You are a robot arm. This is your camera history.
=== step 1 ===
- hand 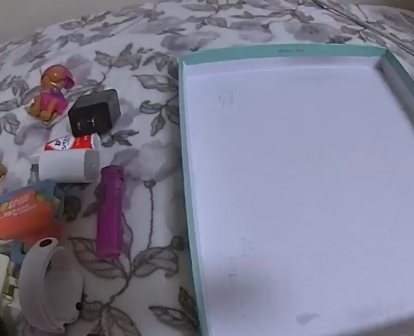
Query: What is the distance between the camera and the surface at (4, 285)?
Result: 19.8 cm
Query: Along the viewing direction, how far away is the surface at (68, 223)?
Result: 24.8 cm
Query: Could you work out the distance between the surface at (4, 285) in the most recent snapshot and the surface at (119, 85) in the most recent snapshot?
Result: 23.6 cm
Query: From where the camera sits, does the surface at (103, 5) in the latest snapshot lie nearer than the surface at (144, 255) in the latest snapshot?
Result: nope
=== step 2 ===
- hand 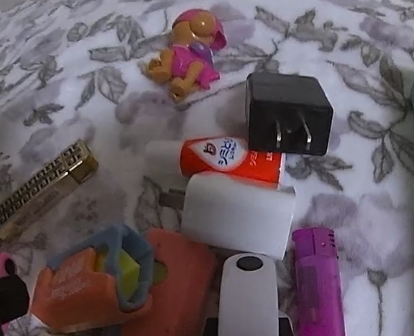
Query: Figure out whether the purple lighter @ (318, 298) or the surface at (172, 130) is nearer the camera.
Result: the purple lighter @ (318, 298)
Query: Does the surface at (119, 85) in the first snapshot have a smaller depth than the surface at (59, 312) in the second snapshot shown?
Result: nope
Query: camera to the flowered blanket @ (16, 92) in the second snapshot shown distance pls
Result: 27.7 cm
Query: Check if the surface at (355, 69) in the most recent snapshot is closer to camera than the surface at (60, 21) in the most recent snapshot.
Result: yep
